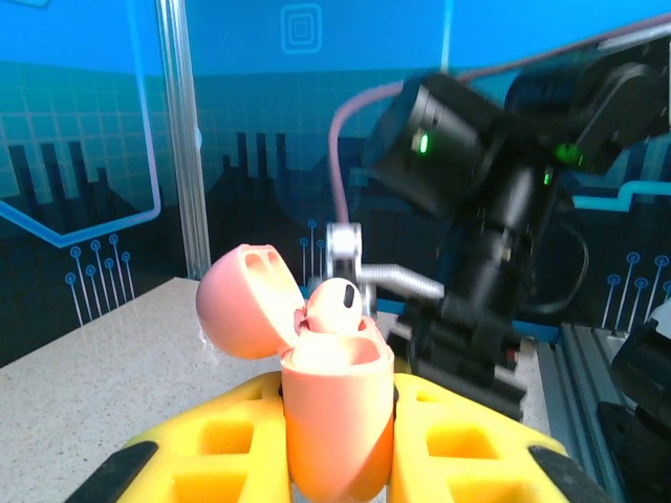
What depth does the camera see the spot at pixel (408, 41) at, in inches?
25.2 inches.
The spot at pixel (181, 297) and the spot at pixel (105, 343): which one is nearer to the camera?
The spot at pixel (105, 343).
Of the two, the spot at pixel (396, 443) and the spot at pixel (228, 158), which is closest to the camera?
The spot at pixel (396, 443).
